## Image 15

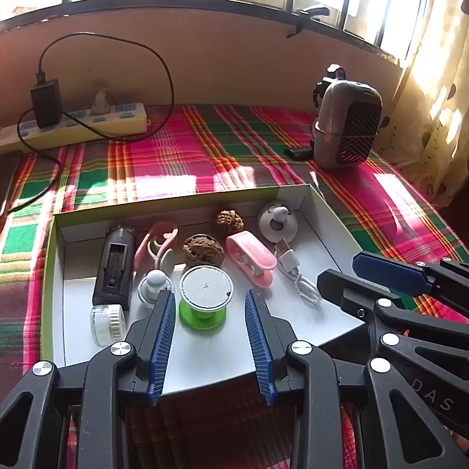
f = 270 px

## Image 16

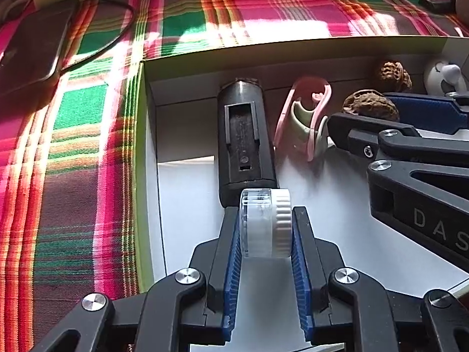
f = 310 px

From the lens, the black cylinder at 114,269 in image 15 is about 0.179m away.
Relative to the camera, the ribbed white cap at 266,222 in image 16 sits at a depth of 0.106m.
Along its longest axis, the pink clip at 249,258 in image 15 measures 0.049m.
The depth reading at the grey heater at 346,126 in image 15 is 0.298m.
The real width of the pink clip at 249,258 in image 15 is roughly 0.027m.
